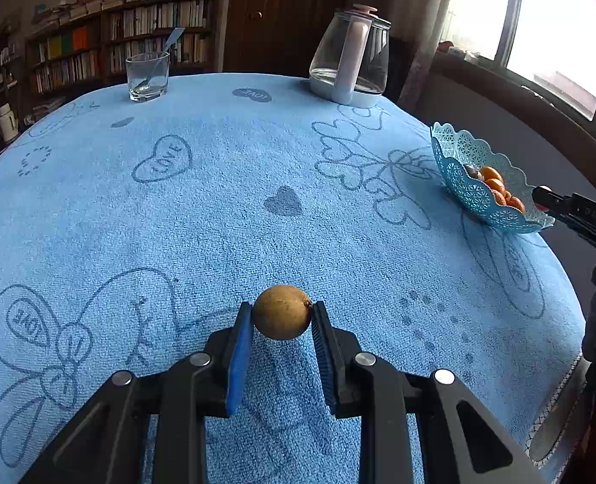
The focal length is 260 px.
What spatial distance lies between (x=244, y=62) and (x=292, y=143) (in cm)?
182.9

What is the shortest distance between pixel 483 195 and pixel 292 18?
194.4cm

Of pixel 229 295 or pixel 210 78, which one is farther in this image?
pixel 210 78

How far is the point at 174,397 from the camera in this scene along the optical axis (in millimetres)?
57

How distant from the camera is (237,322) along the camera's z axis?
0.329 feet

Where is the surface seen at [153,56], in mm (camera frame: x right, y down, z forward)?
(-235, -312, 308)

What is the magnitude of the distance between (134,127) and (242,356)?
12.02 inches

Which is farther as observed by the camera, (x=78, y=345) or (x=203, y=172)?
(x=203, y=172)

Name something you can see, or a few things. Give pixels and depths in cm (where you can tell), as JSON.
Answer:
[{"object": "drinking glass", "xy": [148, 76]}, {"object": "window", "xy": [542, 23]}, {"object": "small round brown fruit", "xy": [282, 311], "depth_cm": 11.0}, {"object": "blue towel", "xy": [199, 216], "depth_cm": 18.3}, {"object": "glass kettle", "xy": [349, 58]}]

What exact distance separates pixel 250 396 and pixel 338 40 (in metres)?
0.527

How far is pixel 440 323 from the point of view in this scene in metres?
0.157

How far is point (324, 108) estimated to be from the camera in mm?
385

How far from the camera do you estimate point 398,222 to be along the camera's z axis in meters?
0.222

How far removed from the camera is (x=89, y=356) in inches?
3.81

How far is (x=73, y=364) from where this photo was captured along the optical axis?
0.090 m

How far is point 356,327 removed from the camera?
0.147 meters

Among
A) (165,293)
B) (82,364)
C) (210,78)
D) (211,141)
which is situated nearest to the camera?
(82,364)

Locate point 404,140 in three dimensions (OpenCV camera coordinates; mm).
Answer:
(165, -155, 362)
